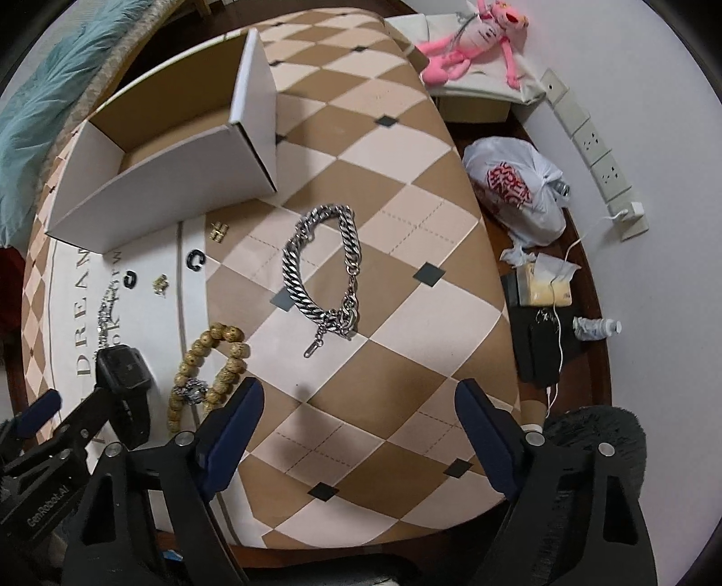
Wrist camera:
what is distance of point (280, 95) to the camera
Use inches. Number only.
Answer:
7.1
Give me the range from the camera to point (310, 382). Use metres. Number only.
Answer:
0.152
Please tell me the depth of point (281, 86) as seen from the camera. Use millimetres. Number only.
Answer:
181
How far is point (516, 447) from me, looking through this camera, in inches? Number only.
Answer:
2.6
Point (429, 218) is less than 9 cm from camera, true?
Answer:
no
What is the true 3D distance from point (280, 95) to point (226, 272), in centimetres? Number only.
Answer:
16.0
